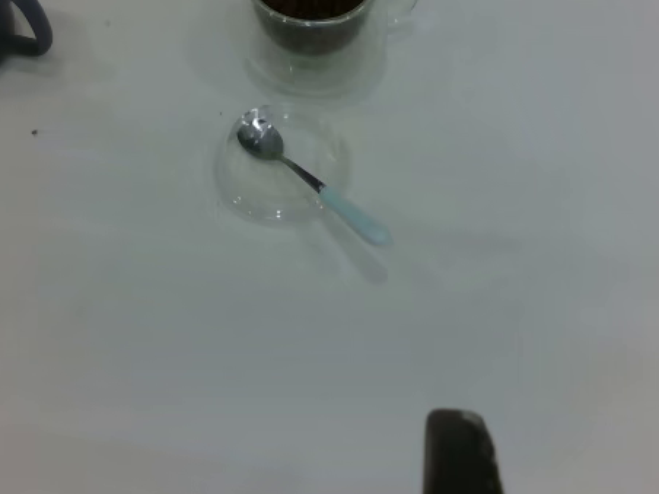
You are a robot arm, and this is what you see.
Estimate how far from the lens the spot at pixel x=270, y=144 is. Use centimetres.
I'd estimate 56.7 cm.

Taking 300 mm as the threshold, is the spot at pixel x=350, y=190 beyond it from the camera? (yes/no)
Yes

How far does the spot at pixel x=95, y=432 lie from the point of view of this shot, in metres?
Its depth is about 0.470 m.

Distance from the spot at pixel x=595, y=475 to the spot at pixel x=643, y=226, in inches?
The distance is about 6.4 in.

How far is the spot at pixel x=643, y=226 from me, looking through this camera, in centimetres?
I'd estimate 54.8 cm.

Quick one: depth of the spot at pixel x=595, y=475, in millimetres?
About 470 mm from the camera.

